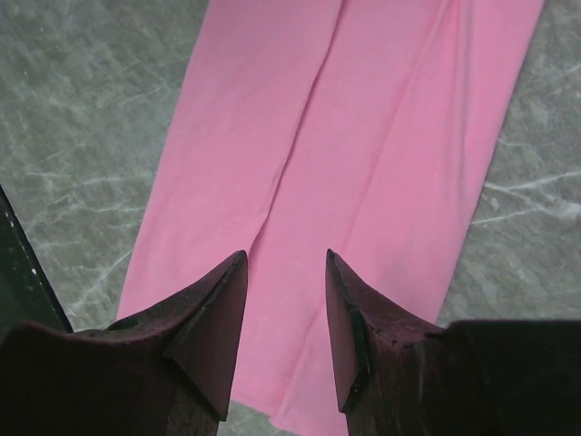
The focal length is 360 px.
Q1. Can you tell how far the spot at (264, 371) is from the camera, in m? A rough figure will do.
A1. 0.31 meters

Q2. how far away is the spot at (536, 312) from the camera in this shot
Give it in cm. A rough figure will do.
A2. 27 centimeters

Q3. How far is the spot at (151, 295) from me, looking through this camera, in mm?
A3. 320 millimeters

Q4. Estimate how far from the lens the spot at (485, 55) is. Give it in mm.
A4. 271 millimeters

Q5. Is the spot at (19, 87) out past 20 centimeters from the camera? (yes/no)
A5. Yes

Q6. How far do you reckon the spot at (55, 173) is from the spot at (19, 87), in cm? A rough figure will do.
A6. 9 centimeters

